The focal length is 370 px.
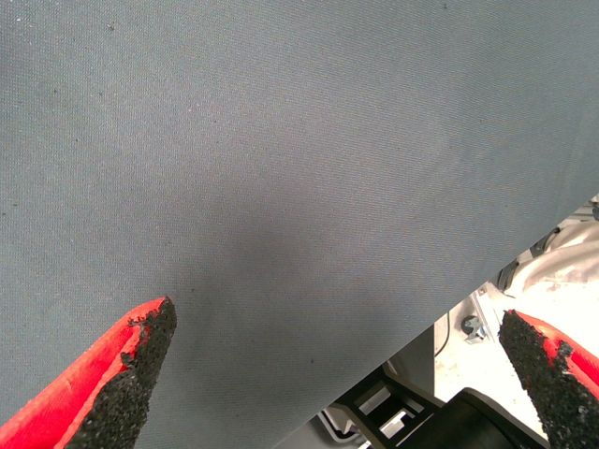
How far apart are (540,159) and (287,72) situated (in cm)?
16.7

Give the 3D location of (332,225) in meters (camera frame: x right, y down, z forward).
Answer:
(0.013, -0.001, 0.183)

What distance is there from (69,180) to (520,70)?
245 mm

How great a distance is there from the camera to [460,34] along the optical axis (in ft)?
0.653

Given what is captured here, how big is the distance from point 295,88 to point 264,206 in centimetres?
5.7

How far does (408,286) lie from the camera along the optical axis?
0.201 metres

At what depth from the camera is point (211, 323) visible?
6.56 inches

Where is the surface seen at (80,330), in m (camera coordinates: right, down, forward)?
(-0.094, 0.042, 0.149)

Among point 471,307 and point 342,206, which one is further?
point 471,307

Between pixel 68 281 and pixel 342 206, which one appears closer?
pixel 68 281

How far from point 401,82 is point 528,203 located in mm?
114

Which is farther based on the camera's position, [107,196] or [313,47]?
[313,47]

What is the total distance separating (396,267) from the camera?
197 millimetres

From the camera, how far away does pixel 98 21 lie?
0.467 ft

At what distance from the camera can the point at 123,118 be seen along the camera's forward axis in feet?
0.485

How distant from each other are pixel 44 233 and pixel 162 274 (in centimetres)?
4.7

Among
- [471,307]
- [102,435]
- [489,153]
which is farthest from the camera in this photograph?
[471,307]

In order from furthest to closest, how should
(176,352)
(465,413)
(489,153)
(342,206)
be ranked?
(465,413) → (489,153) → (342,206) → (176,352)

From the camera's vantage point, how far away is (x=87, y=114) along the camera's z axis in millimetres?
144

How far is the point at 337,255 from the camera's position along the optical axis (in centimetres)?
18.5

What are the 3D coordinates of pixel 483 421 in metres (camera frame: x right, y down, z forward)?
(0.208, 0.227, 0.422)

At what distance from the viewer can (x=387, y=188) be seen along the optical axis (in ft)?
0.627

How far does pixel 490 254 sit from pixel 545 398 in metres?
0.153
